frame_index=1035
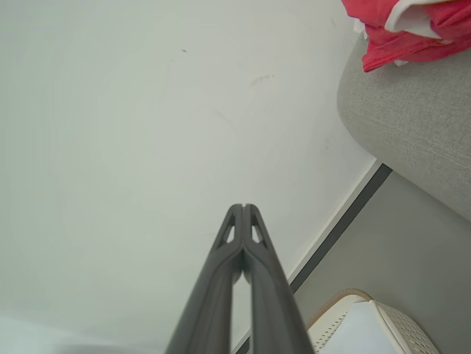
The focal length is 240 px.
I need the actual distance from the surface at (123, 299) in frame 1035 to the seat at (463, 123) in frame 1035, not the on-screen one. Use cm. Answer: approx 92.4 cm
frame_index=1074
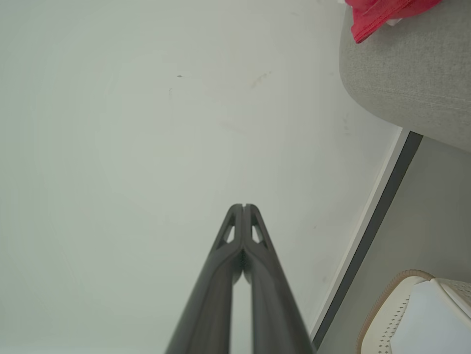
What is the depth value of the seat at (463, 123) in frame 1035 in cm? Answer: The depth is 18.4 cm.
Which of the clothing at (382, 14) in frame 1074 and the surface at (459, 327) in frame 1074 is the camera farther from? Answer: The surface at (459, 327) in frame 1074 is more distant.
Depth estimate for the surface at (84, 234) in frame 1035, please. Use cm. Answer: Roughly 66.1 cm.
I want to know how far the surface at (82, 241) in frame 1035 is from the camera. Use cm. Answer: Its depth is about 67.1 cm.
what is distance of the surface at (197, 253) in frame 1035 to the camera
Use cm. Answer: The depth is 70.4 cm.
